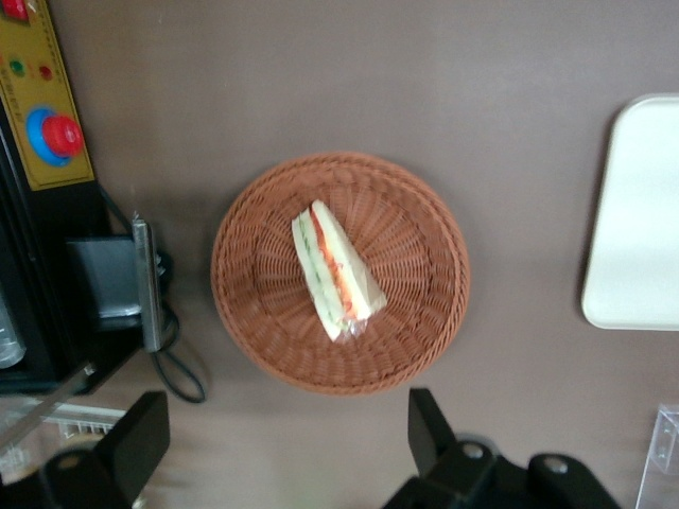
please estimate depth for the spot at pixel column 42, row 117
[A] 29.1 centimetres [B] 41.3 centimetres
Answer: [B]
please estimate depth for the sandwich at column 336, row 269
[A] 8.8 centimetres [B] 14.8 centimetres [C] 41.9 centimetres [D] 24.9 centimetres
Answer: [C]
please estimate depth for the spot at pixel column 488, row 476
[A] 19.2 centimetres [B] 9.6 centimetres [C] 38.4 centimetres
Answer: [B]
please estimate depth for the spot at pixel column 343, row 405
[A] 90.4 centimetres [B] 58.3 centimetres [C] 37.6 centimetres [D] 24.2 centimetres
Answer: [B]
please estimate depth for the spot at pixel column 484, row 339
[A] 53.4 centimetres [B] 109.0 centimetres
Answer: [A]
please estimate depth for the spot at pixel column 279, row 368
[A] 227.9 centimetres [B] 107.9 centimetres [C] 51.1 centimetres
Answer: [C]
